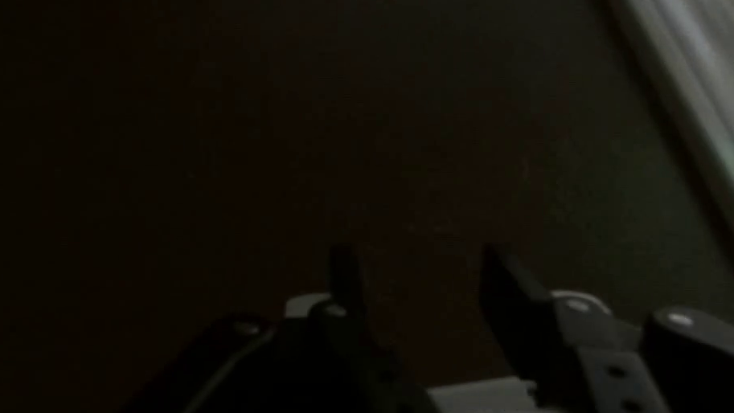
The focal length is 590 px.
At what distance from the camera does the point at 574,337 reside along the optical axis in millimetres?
115

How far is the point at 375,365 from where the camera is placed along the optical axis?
3.94 inches

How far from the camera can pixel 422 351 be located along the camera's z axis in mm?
278

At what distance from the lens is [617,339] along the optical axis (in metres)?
0.121

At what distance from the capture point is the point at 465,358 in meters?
0.279

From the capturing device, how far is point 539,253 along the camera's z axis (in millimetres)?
312

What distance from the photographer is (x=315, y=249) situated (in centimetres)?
29.5

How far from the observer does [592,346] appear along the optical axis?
11.0 cm

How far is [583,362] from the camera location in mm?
102

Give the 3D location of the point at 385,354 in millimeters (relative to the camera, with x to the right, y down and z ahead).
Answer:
(3, 26, 104)
